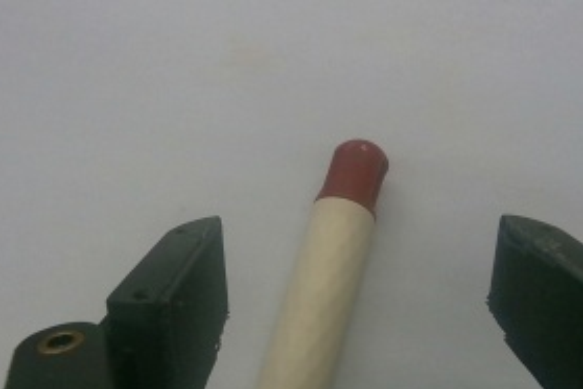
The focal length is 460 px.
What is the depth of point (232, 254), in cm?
17.7
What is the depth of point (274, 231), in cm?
18.1
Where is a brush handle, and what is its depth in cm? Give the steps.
Location: (320, 314)
Endpoints: (281, 317), (343, 335)
Span in pixels = sqrt((343 - 281)**2 + (335 - 317)**2) = 65 px
Physical span ~ 2.2 cm
Depth = focal length * physical span / span in pixels = 460 * 2.2 / 65 = 15.6 cm
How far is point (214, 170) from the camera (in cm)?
19.8
